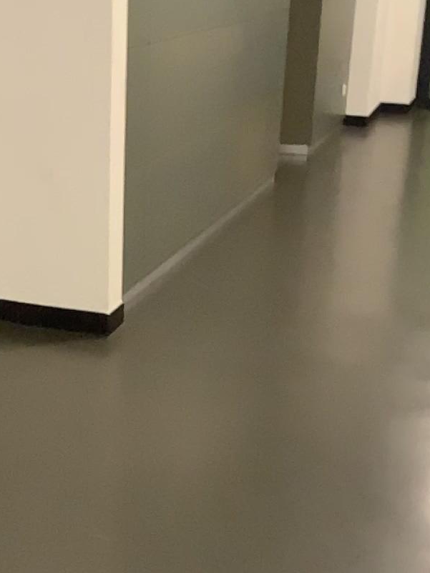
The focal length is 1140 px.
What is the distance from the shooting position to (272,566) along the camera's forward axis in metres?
2.88

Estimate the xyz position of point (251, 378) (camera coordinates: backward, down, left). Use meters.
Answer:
(-4.13, 0.33, -0.13)

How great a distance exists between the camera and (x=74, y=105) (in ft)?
14.3

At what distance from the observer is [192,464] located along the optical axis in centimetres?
343

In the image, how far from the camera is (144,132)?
15.9 feet

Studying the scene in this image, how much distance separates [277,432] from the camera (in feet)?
12.1

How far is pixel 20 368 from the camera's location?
13.6 ft

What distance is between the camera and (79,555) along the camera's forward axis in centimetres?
287

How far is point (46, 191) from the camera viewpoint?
177 inches

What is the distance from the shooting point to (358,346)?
449 cm
